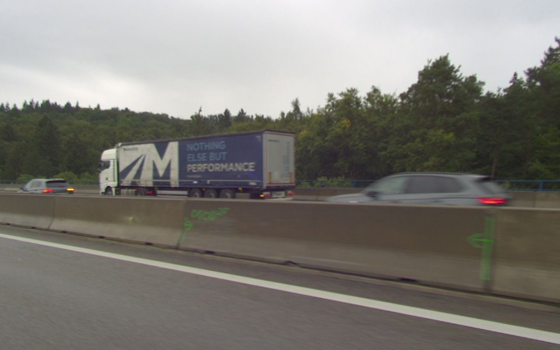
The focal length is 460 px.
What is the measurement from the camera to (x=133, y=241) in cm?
1032

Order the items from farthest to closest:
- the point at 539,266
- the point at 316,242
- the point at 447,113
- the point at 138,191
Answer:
the point at 447,113 → the point at 138,191 → the point at 316,242 → the point at 539,266

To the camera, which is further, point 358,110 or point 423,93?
point 358,110

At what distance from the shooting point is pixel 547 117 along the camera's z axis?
39.7 meters

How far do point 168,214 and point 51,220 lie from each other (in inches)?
219

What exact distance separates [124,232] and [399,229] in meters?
6.89

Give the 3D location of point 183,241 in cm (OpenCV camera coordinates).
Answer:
(-196, 131, 931)

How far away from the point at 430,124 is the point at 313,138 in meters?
17.9

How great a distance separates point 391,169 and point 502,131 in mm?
9700

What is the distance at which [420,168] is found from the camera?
3619cm

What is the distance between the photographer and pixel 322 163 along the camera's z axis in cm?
2396

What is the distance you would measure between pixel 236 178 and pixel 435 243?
63.0 ft

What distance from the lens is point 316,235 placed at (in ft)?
24.0

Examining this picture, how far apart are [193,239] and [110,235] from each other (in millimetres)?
3057

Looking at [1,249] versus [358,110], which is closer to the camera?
[1,249]

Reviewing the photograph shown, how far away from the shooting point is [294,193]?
2284cm

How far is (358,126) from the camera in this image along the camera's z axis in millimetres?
42692

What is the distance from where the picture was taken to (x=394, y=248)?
645 centimetres

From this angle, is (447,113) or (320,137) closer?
(320,137)

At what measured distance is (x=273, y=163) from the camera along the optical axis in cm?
2315

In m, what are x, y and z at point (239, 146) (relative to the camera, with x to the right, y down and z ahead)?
(-2.20, -1.48, 24.75)

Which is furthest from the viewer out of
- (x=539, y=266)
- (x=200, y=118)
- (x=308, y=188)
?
(x=200, y=118)

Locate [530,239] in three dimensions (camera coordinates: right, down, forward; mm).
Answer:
(2867, 720, 5350)
